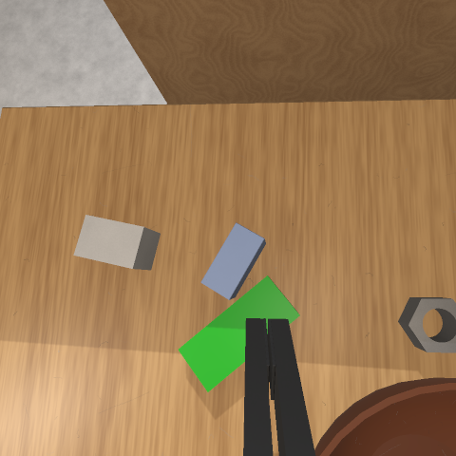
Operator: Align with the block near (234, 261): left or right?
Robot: Left, no doubt.
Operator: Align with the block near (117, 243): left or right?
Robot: Left, no doubt.
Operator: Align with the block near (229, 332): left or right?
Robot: Left, no doubt.
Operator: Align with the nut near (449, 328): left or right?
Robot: Right, no doubt.
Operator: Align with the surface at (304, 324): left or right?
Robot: Right, no doubt.
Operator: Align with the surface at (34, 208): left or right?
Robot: Left, no doubt.
